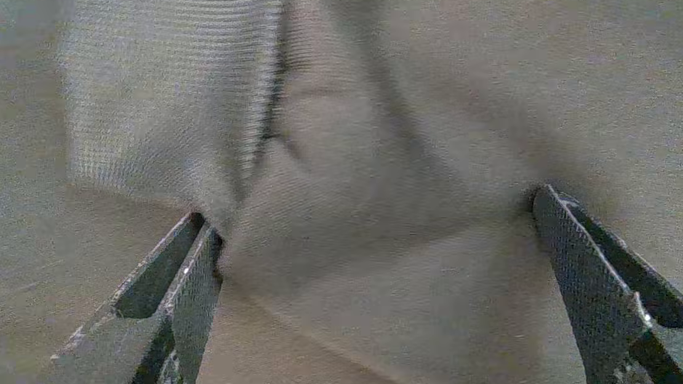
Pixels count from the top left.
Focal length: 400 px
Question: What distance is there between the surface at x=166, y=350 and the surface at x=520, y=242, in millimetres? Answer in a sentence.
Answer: Between the surface at x=166, y=350 and the surface at x=520, y=242, the distance is 96 mm.

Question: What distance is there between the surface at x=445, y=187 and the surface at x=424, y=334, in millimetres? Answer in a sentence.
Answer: Between the surface at x=445, y=187 and the surface at x=424, y=334, the distance is 44 mm.

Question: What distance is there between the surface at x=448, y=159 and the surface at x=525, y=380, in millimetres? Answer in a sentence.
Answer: Between the surface at x=448, y=159 and the surface at x=525, y=380, the distance is 72 mm.

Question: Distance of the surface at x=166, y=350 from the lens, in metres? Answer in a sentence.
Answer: The surface at x=166, y=350 appears at a camera distance of 0.07 m.

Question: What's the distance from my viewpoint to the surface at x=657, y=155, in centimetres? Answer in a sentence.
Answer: The z-distance from the camera to the surface at x=657, y=155 is 10 cm.

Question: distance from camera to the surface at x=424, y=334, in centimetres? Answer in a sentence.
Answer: The distance between the lens and the surface at x=424, y=334 is 12 cm.

